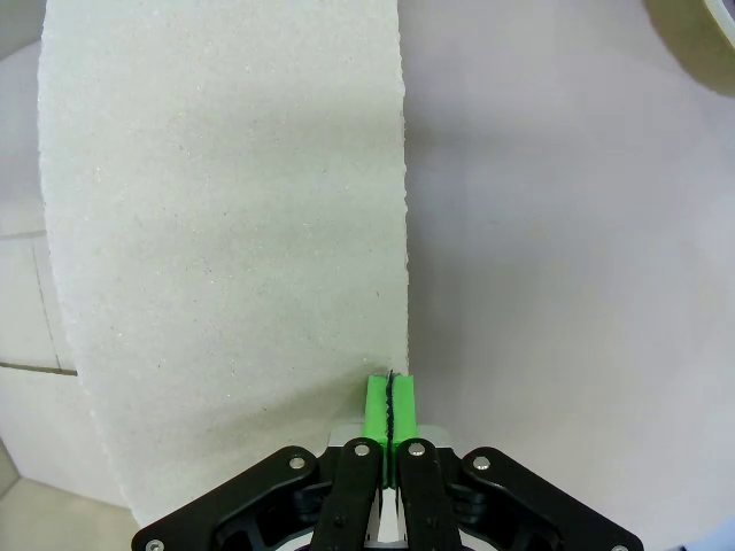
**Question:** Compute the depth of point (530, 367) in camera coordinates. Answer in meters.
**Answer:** 0.213 meters, roughly.

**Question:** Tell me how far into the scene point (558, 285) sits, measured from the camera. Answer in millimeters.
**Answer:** Its depth is about 200 millimeters.

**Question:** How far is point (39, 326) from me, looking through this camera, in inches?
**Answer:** Maybe 8.5 inches.

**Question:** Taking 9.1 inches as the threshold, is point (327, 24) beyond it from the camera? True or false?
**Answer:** false

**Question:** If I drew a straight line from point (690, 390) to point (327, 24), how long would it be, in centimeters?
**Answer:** Approximately 29.6 centimeters.

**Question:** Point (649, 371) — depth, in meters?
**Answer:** Roughly 0.212 meters.

